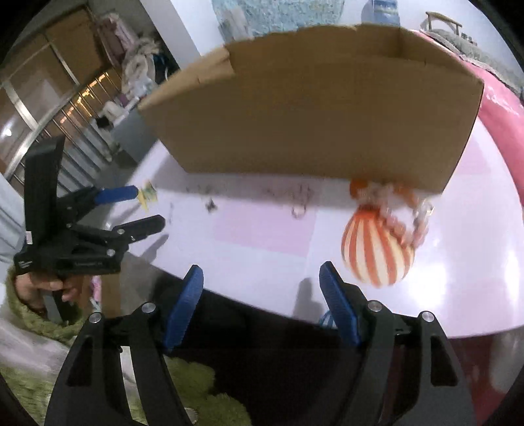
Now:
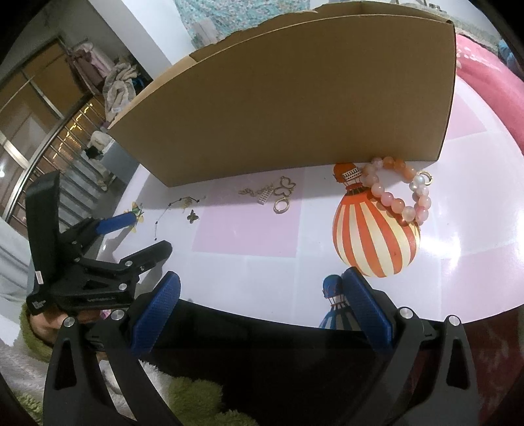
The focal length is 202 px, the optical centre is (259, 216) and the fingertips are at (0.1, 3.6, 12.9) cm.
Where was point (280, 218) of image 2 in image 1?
[296, 221]
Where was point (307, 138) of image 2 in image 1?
[331, 156]
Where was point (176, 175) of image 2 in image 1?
[198, 164]
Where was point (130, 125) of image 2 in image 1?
[163, 113]
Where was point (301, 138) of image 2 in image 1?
[326, 154]
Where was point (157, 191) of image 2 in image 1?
[174, 175]
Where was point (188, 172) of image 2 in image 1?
[212, 163]
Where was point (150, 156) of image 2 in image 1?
[176, 143]
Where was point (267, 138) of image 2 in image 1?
[295, 149]
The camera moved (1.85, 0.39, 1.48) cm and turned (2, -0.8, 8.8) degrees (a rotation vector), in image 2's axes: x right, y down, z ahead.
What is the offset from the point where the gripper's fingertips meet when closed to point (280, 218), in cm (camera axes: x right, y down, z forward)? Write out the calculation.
In image 1: (296, 221)
Lens distortion: small
Corrected for the turn = (296, 221) rotated by (-2, 0.8, -8.8) degrees = (300, 222)
Disparity in x = 300 - 280 = 20 px
Pixels from centre = 300 - 259 = 41 px
Depth = (focal length * move right - pixels from centre * move ahead) / disparity = (202 * 1.85 - 41 * 1.48) / 20 = (373.7 - 60.68) / 20 = 313.02 / 20 = 15.7 cm
Right of the camera = (x - centre x) * depth / focal length = (280 - 259) * 15.7 / 202 = 1.6 cm
Down from the camera = (y - centre y) * depth / focal length = (218 - 216) * 15.7 / 202 = 0.2 cm
From the fingertips = (right, down, depth) - fingertips = (1.6, 0.2, 15.7) - (0.1, 3.6, 12.9) = (1.5, -3.4, 2.8) cm
Would the fingertips close on that exact spot? no
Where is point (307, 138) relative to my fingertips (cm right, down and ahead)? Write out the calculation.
In image 1: (331, 156)
Lens distortion: too large to triangulate
Depth by eye ~ 13.6 cm
Right of the camera ~ 3.4 cm
Down from the camera ~ -5.6 cm
From the fingertips = (right, down, depth) - fingertips = (3.4, -5.6, 13.6) - (0.1, 3.6, 12.9) = (3.3, -9.2, 0.7) cm
Would the fingertips close on that exact spot? no
